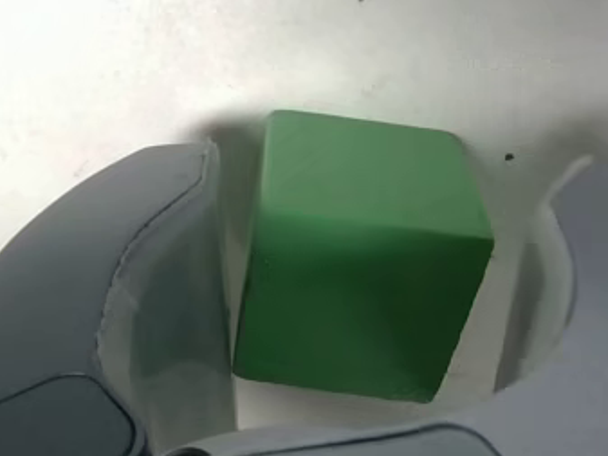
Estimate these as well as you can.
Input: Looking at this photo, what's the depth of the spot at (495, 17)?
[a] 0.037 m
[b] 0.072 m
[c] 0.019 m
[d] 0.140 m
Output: d
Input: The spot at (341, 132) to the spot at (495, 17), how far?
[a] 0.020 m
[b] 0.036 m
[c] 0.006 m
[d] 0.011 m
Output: b
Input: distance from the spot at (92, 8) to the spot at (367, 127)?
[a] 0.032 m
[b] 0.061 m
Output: b
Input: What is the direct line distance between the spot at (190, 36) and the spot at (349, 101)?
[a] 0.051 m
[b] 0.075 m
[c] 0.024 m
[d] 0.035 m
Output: d
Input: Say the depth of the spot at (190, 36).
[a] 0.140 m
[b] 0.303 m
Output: a
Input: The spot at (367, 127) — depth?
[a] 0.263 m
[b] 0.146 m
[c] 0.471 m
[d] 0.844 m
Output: b
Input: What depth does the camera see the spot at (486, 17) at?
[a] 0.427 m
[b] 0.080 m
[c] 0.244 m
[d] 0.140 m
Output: d
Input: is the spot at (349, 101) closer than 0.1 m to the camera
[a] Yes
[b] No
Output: b
